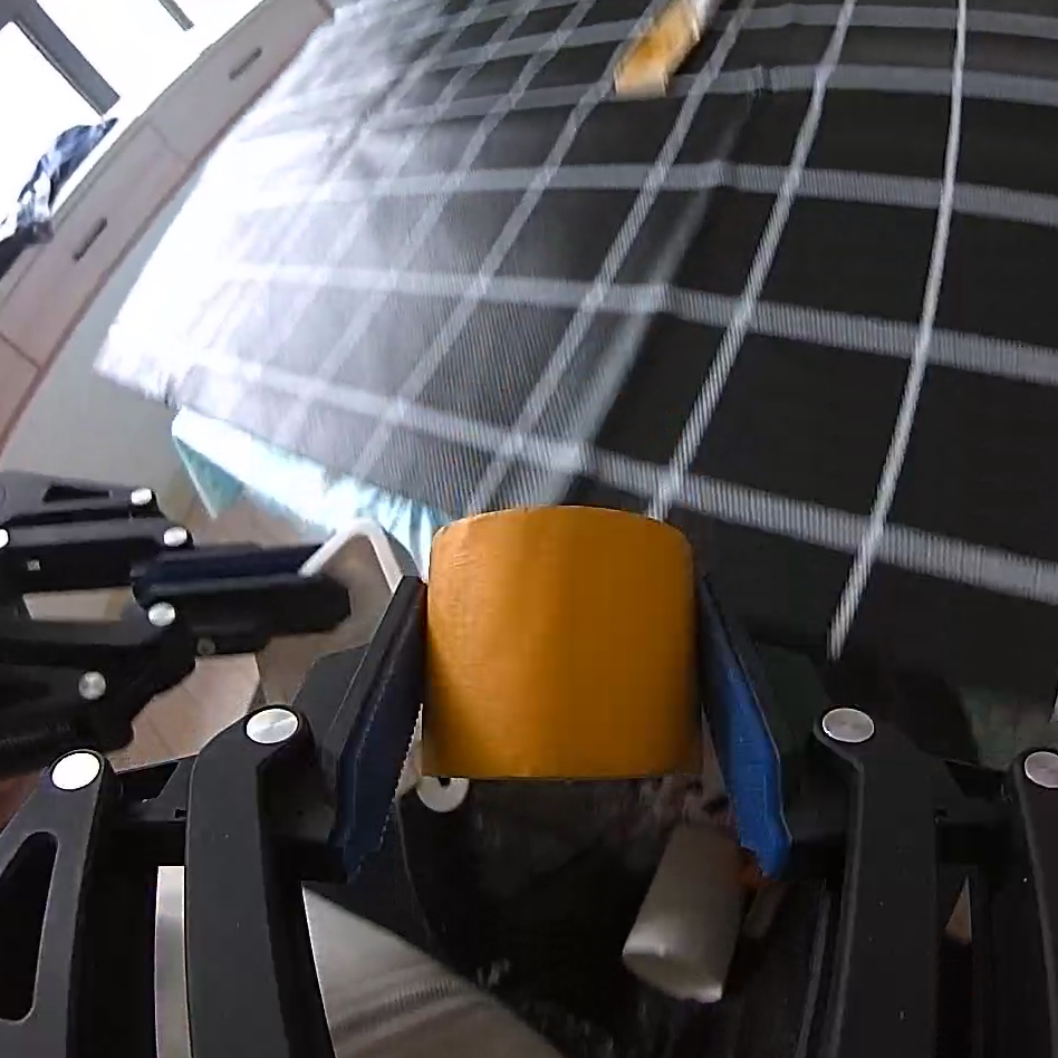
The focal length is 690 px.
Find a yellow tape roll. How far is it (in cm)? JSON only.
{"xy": [559, 613], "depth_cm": 9.7}
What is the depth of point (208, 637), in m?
0.150
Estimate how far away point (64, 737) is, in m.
0.109
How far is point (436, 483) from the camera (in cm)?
19.2
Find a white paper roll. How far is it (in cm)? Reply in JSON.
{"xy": [689, 921], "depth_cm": 27.6}
